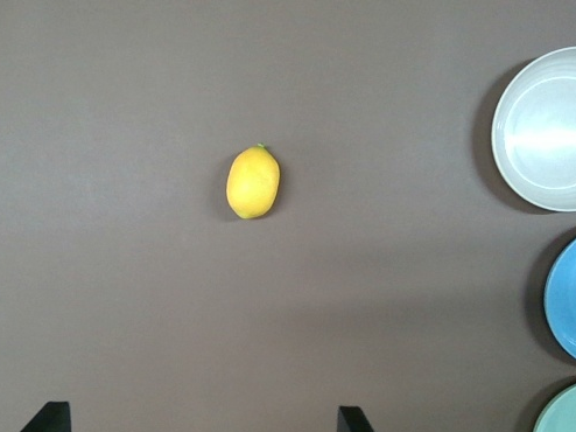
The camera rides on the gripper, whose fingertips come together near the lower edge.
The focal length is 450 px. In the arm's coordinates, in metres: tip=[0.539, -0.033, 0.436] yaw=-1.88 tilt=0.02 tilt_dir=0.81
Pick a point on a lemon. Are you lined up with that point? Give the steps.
Lemon: at (254, 171)
Spot straight below the gripper: (233, 278)
Error right in the image ≈ 0.029 m
Error up in the image ≈ 0.133 m
Image right, in the arm's axes = (cos(yaw), sin(yaw)) = (cos(-1.88), sin(-1.88)) = (-0.304, -0.953)
Image up, in the arm's axes = (-sin(yaw), cos(yaw)) = (0.953, -0.304)
Move = error right · image right + error up · image up = 0.029 · (-0.304, -0.953) + 0.133 · (0.953, -0.304) = (0.118, -0.068) m
Goal = tip + move = (0.539, -0.033) + (0.118, -0.068) = (0.657, -0.101) m
Length of the move = √(0.118² + (-0.068)²) = 0.136 m
Lined up (within 0.02 m)? 0.136 ≥ 0.02, so no
